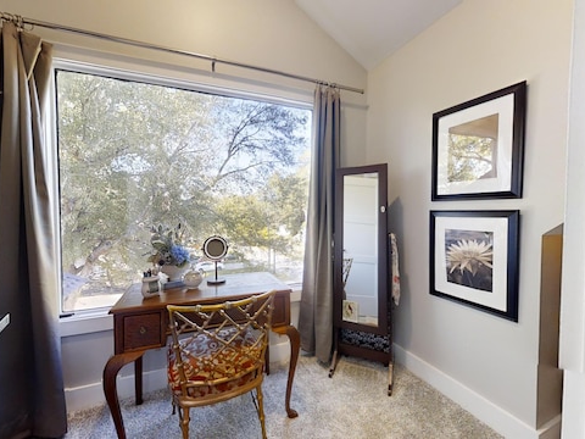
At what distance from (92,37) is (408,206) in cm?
240

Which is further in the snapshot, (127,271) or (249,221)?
(249,221)

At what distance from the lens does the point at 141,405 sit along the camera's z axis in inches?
69.3

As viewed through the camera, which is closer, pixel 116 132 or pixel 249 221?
pixel 116 132

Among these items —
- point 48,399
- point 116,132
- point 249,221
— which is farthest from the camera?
point 249,221

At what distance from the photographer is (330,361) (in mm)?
2284

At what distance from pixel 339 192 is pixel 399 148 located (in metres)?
0.57

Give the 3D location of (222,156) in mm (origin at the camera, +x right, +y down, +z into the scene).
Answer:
(-557, -492, 2199)

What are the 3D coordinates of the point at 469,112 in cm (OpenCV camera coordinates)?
(106, -64, 178)

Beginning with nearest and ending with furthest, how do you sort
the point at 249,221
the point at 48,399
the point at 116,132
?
the point at 48,399 → the point at 116,132 → the point at 249,221

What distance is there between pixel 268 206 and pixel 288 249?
1.39 ft

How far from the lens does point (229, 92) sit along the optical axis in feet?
6.92

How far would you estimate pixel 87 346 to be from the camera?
1.74m

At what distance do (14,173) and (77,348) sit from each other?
110cm

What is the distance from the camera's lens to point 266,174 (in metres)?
2.38

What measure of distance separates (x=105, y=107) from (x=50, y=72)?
326mm

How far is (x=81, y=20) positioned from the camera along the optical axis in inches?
65.0

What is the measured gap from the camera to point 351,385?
2.00m

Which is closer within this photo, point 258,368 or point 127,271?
point 258,368

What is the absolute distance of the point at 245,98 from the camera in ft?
7.24

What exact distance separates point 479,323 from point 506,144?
3.42ft

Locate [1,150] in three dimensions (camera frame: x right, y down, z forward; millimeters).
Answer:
(-1526, -361, 1403)

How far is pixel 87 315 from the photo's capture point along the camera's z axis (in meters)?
1.75
